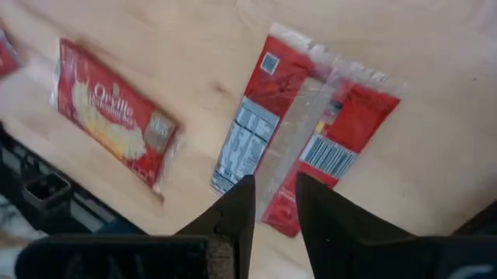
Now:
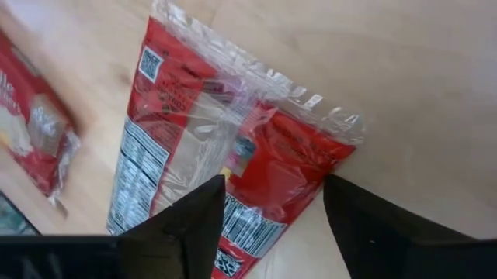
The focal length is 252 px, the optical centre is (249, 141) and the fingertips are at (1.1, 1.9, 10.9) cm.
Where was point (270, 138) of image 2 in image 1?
[351, 99]
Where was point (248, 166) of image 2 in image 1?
[337, 117]
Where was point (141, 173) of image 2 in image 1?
[254, 135]
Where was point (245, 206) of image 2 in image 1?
[334, 143]
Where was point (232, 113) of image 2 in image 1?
[328, 87]
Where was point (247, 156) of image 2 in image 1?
[337, 111]
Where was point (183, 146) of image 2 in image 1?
[291, 111]
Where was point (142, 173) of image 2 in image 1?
[254, 136]
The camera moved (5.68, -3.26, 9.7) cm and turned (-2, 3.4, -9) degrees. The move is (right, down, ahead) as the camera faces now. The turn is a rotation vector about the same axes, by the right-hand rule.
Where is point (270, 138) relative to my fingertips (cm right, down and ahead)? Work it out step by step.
Same point in image 1: (351, 99)
Lens distortion: small
With the camera's turn undone = (351, 99) rotated by (2, -3.4, 9) degrees = (340, 106)
Disparity in x = 340 - 270 = 70 px
Pixels from centre = 340 - 249 = 91 px
Depth = (focal length * move right - pixels from centre * move ahead) / disparity = (252 * 5.68 - 91 * 9.7) / 70 = (1431.36 - 882.7) / 70 = 548.66 / 70 = 7.8 cm
Right of the camera = (x - centre x) * depth / focal length = (270 - 249) * 7.8 / 252 = 0.6 cm
Down from the camera = (y - centre y) * depth / focal length = (138 - 141) * 7.8 / 252 = -0.1 cm
From the fingertips = (right, down, depth) - fingertips = (0.6, -0.1, 7.8) - (1.1, 1.9, 10.9) = (-0.5, -2.0, -3.1) cm
Would closing now pinch that exact spot? no
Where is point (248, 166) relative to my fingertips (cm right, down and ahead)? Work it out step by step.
Same point in image 1: (337, 117)
Lens distortion: small
With the camera's turn undone = (337, 117) rotated by (2, -3.4, 9) degrees = (324, 121)
Disparity in x = 324 - 248 = 76 px
Pixels from centre = 324 - 249 = 75 px
Depth = (focal length * move right - pixels from centre * move ahead) / disparity = (252 * 5.68 - 75 * 9.7) / 76 = (1431.36 - 727.5) / 76 = 703.86 / 76 = 9.3 cm
Right of the camera = (x - centre x) * depth / focal length = (248 - 249) * 9.3 / 252 = 0.0 cm
Down from the camera = (y - centre y) * depth / focal length = (166 - 141) * 9.3 / 252 = 0.9 cm
From the fingertips = (right, down, depth) - fingertips = (0.0, 0.9, 9.3) - (1.1, 1.9, 10.9) = (-1.1, -1.0, -1.6) cm
Would closing now pinch that exact spot? maybe
